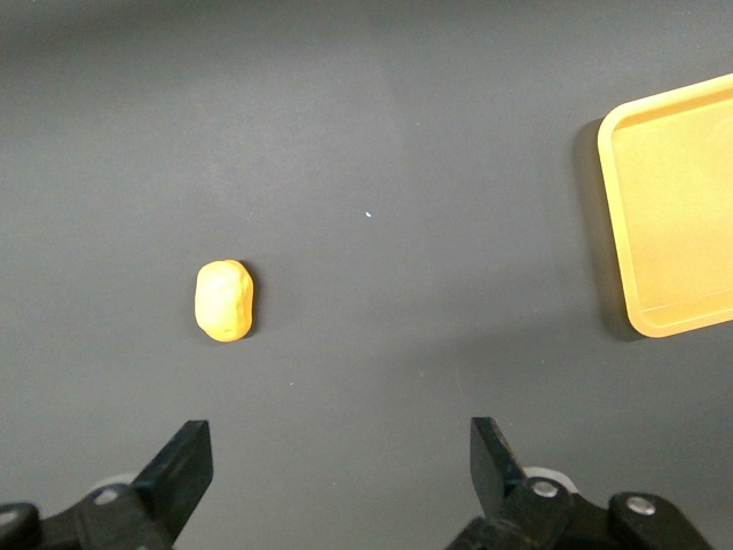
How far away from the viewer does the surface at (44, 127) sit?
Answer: 0.499 metres.
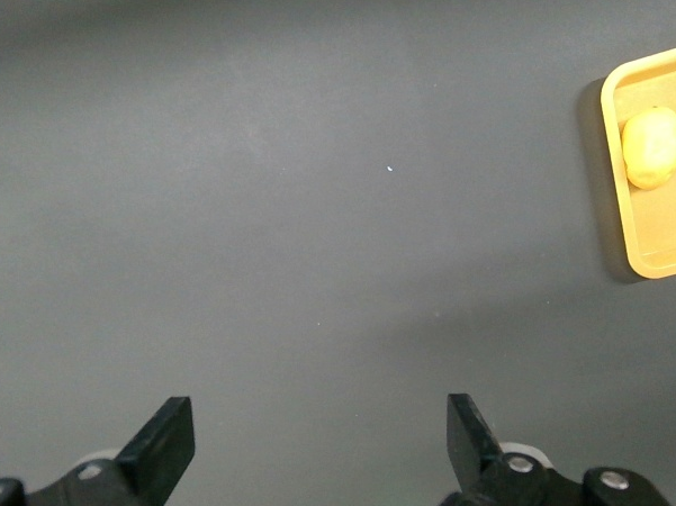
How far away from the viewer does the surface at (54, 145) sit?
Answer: 0.574 metres.
